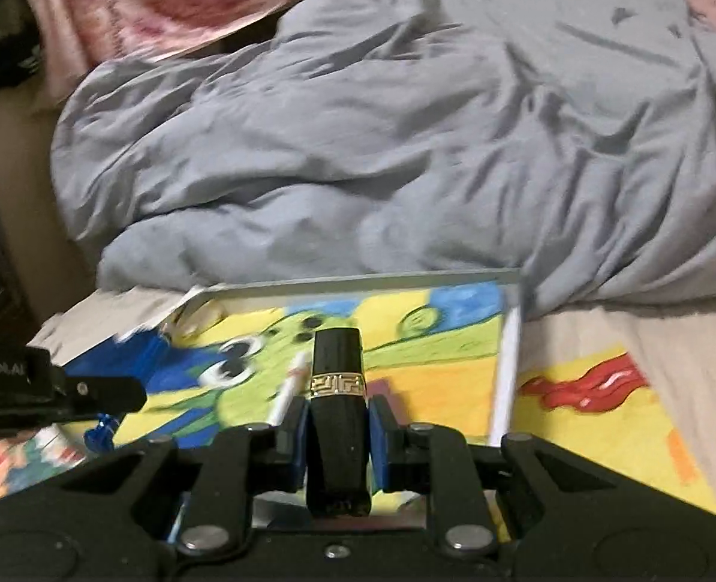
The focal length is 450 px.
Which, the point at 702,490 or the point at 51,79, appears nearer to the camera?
the point at 702,490

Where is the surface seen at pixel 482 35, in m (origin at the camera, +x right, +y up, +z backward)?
(0.172, 0.350, -0.523)

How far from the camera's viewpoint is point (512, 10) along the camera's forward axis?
22.80 inches

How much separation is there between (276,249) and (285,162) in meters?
0.11

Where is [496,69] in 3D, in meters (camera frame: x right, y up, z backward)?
(0.160, 0.255, -0.453)

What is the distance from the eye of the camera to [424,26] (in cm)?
53.6

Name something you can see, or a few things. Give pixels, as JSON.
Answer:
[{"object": "gold band", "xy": [337, 386]}]

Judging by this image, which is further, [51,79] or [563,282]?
[51,79]

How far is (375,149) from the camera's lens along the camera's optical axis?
0.46 meters

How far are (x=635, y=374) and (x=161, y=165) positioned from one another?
2.196ft

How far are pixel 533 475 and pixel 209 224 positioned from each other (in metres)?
0.55

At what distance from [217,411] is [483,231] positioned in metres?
0.27

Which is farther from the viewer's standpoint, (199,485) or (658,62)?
(658,62)

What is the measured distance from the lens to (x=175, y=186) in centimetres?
60.2

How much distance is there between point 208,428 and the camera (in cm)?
31.5

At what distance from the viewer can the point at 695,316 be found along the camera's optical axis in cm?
28.4

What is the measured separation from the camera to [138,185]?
66.1 centimetres

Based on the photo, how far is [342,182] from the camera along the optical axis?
18.59 inches
